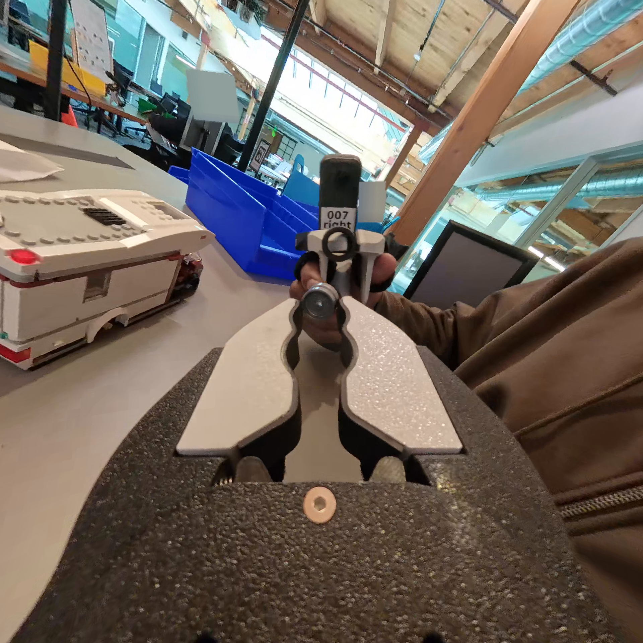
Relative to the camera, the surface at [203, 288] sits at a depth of 31.9 cm.
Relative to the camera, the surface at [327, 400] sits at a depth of 26.6 cm.
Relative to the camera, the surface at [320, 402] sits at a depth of 25.8 cm.
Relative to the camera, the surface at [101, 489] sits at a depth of 5.6 cm.
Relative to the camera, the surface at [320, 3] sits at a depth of 426.0 cm.
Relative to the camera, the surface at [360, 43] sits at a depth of 482.5 cm.
